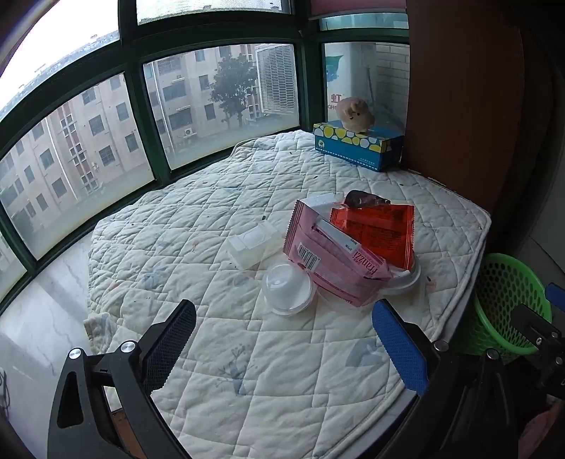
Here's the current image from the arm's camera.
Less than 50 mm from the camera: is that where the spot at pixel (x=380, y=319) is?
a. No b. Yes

a

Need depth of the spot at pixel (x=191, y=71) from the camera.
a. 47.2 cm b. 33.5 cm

a

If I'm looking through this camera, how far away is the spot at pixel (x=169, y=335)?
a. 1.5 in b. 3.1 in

b

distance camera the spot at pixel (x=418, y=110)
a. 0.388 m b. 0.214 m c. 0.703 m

a

